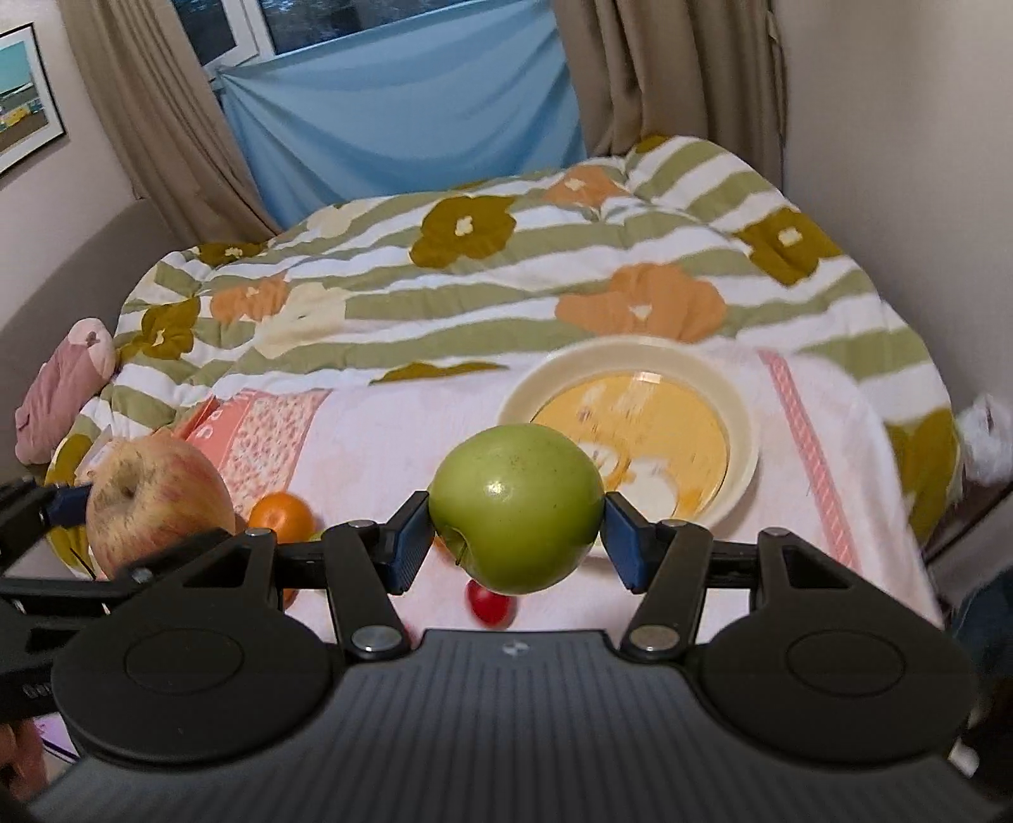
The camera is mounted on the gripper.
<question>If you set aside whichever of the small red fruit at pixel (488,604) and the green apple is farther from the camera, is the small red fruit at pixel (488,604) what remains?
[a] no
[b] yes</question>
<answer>[a] no</answer>
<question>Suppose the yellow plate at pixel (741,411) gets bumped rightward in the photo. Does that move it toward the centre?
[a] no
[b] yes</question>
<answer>[a] no</answer>
